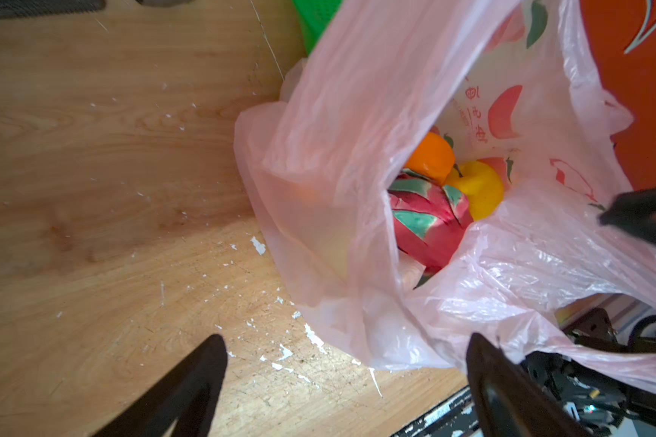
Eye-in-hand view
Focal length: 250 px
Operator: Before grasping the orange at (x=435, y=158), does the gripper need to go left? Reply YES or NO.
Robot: NO
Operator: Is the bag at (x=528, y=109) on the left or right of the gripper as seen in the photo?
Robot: right
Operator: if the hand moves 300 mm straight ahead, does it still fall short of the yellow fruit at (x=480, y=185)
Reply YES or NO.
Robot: NO
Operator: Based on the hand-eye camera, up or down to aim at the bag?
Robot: up
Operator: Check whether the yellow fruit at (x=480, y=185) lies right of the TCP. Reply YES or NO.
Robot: YES
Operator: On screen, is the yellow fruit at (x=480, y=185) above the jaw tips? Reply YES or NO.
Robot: YES
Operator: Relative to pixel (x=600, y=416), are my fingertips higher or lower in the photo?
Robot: higher
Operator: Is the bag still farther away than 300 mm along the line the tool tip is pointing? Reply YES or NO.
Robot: NO
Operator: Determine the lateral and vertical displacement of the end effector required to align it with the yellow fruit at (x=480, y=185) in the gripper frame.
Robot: right by 164 mm, then down by 30 mm
